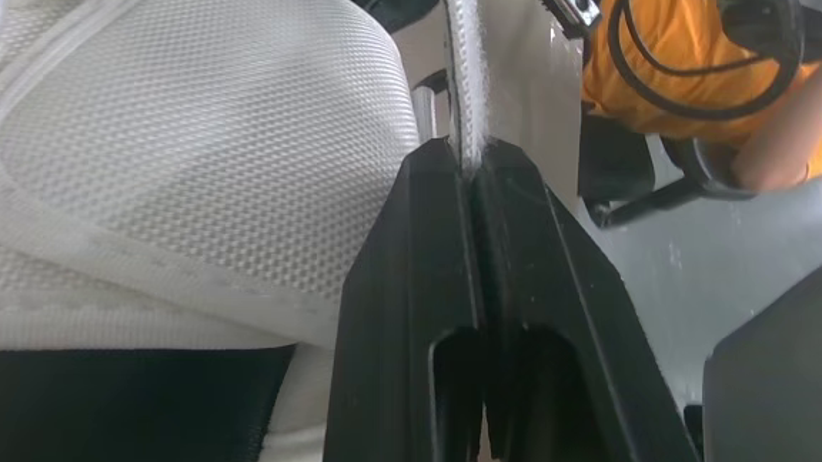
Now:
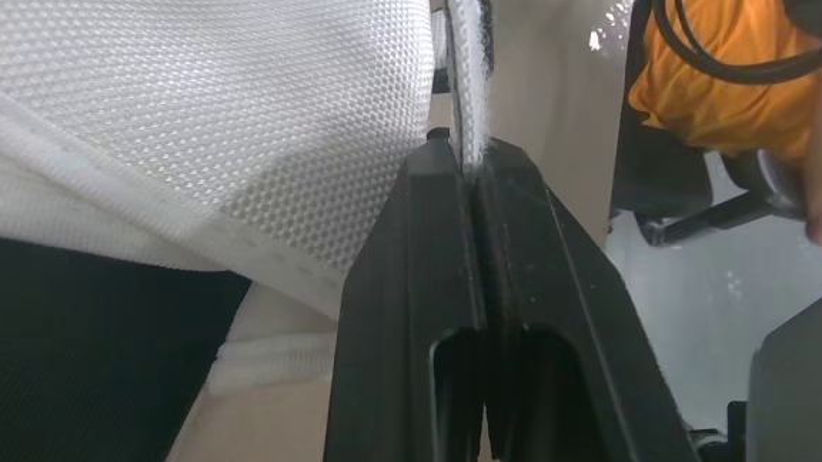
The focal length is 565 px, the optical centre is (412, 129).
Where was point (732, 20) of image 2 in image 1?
[669, 14]
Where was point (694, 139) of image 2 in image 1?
[637, 127]
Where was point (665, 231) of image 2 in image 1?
[612, 214]
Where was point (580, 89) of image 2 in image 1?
[543, 123]
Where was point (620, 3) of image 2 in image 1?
hidden
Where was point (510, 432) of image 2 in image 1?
on the gripper
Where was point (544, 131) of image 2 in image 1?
hidden
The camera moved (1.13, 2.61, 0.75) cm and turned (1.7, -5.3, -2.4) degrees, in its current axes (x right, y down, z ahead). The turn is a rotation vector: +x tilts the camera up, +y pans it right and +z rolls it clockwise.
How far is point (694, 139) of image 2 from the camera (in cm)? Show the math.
Match in image 1: (637, 127)
Lens distortion: small
Corrected for the turn = (637, 127) rotated by (-1.7, 5.3, 2.4) degrees = (700, 155)
Parallax in y = 155 - 139 = 16 px
Pixels from centre = 155 - 129 = 26 px
Depth = (focal length * move down - pixels from centre * move ahead) / parallax = (565 * 2.61 - 26 * 0.75) / 16 = (1474.65 - 19.5) / 16 = 1455.15 / 16 = 90.9 cm
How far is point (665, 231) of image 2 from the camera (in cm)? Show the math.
Match in image 1: (612, 214)
Lens distortion: small
Corrected for the turn = (612, 214) rotated by (-1.7, 5.3, 2.4) degrees = (670, 245)
Parallax in y = 245 - 231 = 14 px
Pixels from centre = 245 - 129 = 116 px
Depth = (focal length * move down - pixels from centre * move ahead) / parallax = (565 * 2.61 - 116 * 0.75) / 14 = (1474.65 - 87) / 14 = 1387.65 / 14 = 99.1 cm
